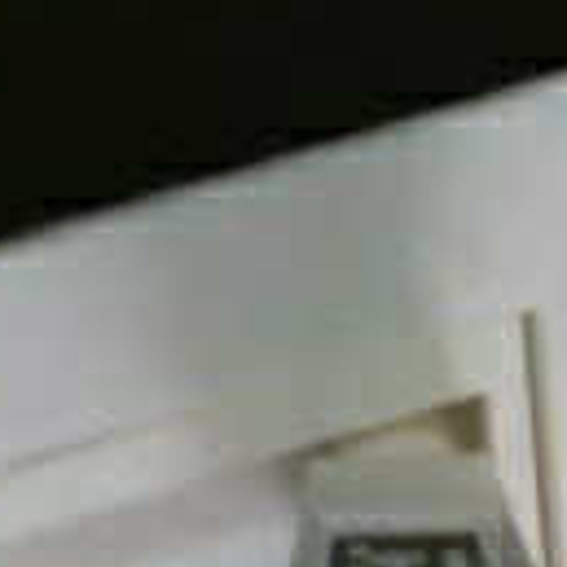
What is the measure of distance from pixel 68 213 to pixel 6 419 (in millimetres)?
33

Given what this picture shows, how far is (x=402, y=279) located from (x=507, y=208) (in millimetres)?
18

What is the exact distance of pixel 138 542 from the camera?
151mm

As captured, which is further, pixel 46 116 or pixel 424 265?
pixel 46 116

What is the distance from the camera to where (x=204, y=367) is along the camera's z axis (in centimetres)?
11.8

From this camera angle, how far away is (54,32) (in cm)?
14.6

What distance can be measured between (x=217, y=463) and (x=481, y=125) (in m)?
0.054

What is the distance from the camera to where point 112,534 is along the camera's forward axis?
0.498 feet

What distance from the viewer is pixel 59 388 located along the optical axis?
122 millimetres

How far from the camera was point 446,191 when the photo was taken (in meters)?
0.109

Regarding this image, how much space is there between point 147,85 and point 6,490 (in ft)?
0.164

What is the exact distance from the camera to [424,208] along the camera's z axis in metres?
0.110

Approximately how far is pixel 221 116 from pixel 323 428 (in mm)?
46

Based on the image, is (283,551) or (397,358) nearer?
(397,358)

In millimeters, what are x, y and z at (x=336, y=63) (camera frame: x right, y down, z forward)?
(10, -25, 138)

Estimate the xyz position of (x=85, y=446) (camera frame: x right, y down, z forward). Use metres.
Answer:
(-0.033, 0.015, 0.122)

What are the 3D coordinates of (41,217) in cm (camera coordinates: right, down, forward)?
(-4.9, -0.8, 15.0)

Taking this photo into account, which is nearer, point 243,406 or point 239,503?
point 243,406

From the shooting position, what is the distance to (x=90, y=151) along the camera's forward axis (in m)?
0.147

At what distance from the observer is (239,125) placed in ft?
0.465

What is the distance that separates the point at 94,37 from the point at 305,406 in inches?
2.49
